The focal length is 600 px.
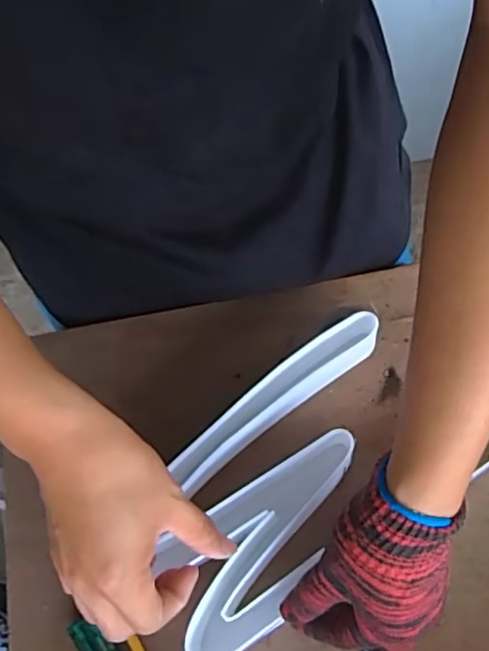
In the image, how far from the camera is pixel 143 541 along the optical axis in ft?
1.127

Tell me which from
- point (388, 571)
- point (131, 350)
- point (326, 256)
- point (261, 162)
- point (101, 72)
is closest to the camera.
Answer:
point (101, 72)

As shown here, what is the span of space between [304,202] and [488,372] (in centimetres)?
22.5

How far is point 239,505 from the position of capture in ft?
1.380

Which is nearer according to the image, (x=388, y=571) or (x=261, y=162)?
(x=388, y=571)

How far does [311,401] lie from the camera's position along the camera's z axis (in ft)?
1.606

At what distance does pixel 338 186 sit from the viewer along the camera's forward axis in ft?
1.536

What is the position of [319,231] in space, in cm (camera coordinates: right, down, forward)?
(6.0, -7.2, 47.8)

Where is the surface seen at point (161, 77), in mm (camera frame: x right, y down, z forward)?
(-33, -103, 278)

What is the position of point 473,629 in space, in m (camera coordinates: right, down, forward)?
(0.167, 0.222, 0.392)

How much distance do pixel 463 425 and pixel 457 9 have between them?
1.324 feet

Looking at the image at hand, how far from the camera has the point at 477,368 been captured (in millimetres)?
283

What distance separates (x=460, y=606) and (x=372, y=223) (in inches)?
12.12

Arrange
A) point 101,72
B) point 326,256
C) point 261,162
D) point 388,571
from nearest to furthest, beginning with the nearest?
1. point 101,72
2. point 388,571
3. point 261,162
4. point 326,256

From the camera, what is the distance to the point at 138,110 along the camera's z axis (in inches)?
11.64

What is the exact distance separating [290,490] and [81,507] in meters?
0.151

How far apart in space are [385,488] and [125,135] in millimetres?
222

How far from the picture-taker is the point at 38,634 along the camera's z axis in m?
0.437

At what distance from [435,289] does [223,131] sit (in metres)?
0.141

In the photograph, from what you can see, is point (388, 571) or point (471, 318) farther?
point (388, 571)

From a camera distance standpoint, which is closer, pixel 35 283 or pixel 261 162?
pixel 261 162

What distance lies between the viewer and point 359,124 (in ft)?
1.500

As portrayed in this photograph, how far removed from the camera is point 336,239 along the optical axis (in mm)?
486
